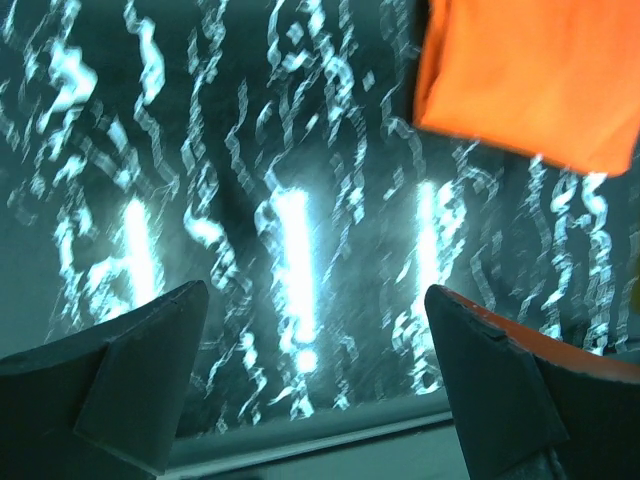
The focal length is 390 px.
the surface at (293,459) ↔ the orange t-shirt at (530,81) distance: 400 mm
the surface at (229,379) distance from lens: 329 mm
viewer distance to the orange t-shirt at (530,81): 336 mm
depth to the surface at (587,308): 419 mm
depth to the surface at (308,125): 315 mm
